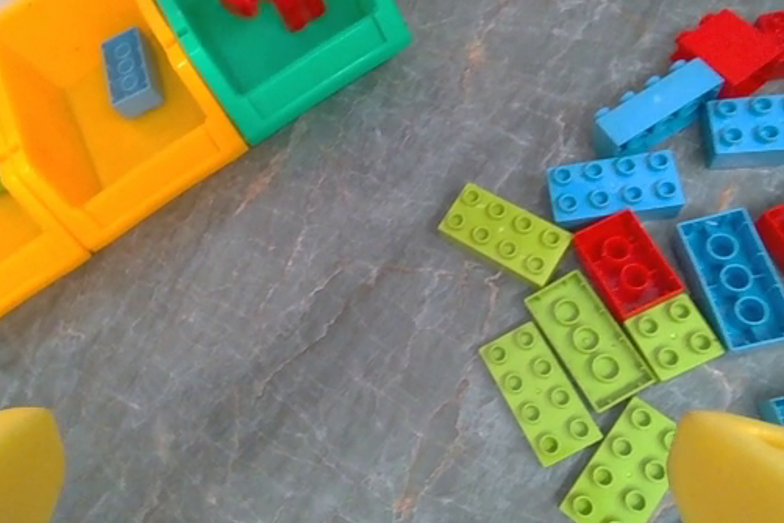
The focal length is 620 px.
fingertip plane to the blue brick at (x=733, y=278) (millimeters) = 182
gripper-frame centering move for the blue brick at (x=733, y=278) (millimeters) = right by 177, down by 84
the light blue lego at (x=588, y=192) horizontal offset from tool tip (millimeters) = right by 117
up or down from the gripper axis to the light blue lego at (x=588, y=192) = down
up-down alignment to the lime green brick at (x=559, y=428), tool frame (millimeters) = down by 150
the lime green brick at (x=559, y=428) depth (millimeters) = 293
